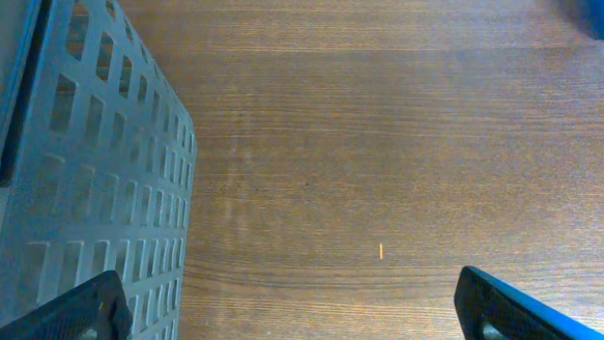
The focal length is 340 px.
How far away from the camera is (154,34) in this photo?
0.42 m

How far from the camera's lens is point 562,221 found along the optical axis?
346 millimetres

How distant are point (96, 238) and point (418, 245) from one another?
29.0cm

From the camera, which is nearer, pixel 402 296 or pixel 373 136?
pixel 402 296

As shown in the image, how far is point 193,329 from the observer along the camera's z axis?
1.122 ft

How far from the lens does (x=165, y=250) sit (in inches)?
11.17

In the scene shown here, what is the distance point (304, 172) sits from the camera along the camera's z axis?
0.37 meters

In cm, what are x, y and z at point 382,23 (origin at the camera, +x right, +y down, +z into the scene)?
(9.6, -17.6, 40.3)

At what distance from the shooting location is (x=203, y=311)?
34.5cm

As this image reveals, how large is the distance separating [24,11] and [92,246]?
109mm

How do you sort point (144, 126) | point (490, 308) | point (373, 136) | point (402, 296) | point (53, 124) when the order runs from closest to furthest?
point (490, 308) → point (53, 124) → point (144, 126) → point (402, 296) → point (373, 136)

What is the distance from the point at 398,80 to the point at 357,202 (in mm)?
149

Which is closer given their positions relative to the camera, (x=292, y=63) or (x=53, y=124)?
(x=53, y=124)

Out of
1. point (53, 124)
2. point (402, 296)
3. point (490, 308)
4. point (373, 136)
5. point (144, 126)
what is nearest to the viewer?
point (490, 308)

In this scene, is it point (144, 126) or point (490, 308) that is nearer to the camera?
point (490, 308)

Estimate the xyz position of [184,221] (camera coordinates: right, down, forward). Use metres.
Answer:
(-0.123, 0.054, 0.350)

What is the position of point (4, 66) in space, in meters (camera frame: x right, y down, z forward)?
(-0.106, -0.037, 0.115)

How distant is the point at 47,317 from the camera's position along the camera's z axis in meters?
0.07

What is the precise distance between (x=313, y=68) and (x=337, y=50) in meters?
0.04

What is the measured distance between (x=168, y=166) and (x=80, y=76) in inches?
5.31

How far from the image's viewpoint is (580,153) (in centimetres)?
36.0

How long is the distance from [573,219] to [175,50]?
48.0 cm

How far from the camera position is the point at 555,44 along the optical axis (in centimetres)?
38.7
